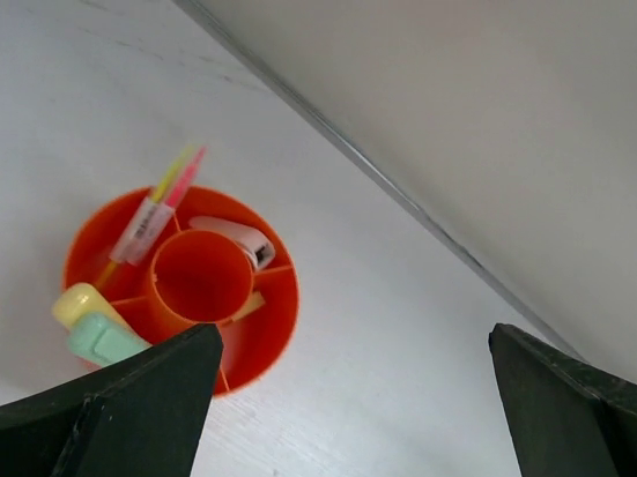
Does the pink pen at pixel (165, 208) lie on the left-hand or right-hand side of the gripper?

For the pink pen at pixel (165, 208), it's left.

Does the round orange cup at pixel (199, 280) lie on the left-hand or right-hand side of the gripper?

For the round orange cup at pixel (199, 280), it's left.

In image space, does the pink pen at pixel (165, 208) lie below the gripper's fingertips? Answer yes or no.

No.

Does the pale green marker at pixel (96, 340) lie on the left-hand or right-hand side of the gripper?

For the pale green marker at pixel (96, 340), it's left.

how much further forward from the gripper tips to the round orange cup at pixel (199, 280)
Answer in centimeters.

About 13.9 cm.

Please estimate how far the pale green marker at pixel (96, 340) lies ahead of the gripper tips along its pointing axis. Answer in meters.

About 0.044 m, forward only.

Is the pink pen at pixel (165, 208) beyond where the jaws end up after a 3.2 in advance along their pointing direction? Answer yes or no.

yes

